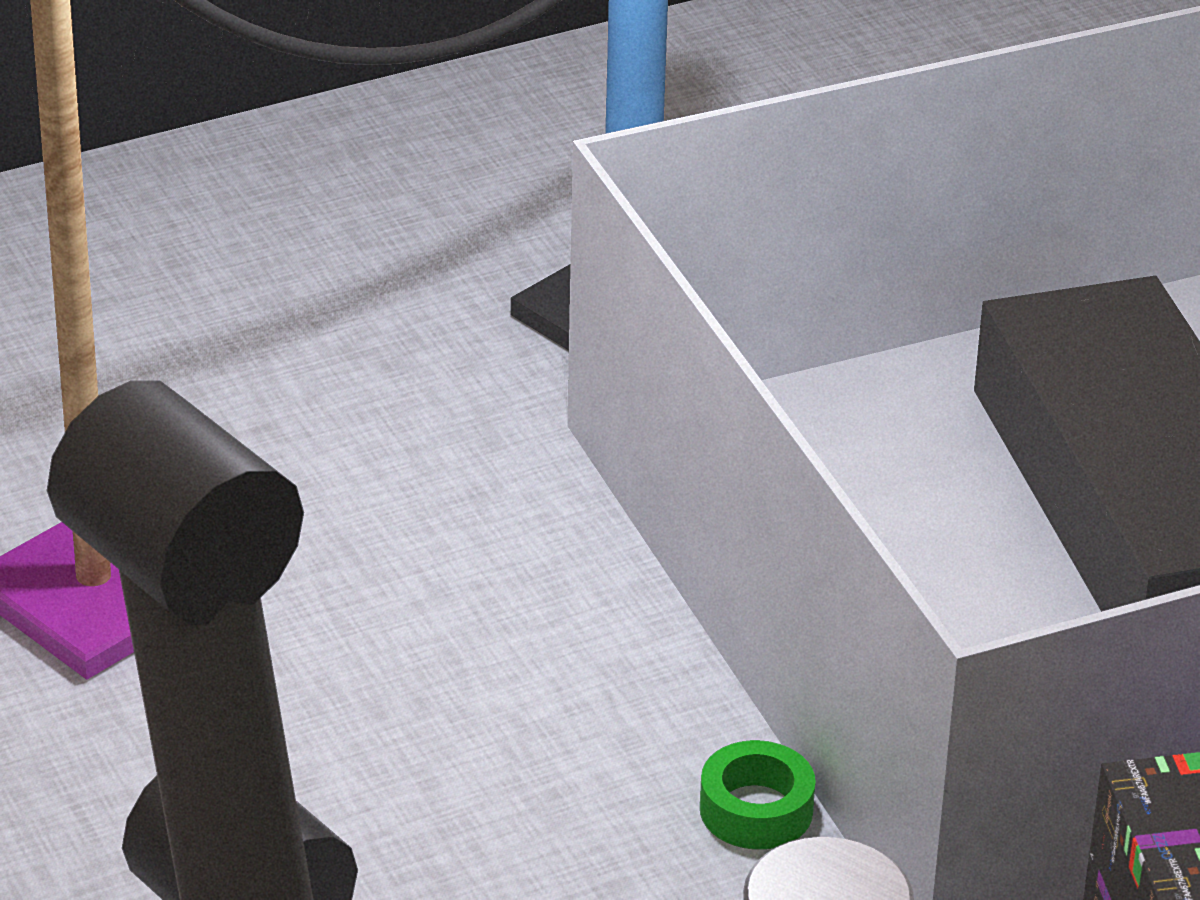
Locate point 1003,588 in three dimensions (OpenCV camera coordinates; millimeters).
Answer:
(191, 66, 1872)

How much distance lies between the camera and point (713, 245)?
6.340 feet

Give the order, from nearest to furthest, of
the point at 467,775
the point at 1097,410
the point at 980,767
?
the point at 980,767
the point at 467,775
the point at 1097,410

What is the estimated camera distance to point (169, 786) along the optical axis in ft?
4.769

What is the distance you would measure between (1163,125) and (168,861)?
72.5 cm

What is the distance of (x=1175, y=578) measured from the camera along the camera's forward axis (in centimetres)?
179.6

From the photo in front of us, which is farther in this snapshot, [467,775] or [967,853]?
[467,775]

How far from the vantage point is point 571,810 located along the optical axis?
1.750 m

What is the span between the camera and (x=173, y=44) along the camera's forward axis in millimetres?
2141

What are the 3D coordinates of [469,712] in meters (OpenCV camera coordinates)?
(-0.059, 0.120, 1.800)

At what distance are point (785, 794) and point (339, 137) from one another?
0.571 meters

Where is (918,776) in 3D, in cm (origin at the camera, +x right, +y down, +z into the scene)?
(13.3, 13.6, 164.3)

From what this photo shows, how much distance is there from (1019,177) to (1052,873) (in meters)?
0.441

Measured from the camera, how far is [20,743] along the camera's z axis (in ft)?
5.830

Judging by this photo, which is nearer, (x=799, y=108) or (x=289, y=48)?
(x=289, y=48)

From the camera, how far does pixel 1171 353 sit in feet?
6.322

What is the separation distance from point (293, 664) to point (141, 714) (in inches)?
2.99

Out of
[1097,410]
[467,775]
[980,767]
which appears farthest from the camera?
[1097,410]

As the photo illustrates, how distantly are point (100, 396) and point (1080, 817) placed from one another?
1.584ft

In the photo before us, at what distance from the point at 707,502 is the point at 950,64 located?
272mm

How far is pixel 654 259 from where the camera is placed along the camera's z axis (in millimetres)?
1798

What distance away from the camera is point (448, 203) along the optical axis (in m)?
2.122
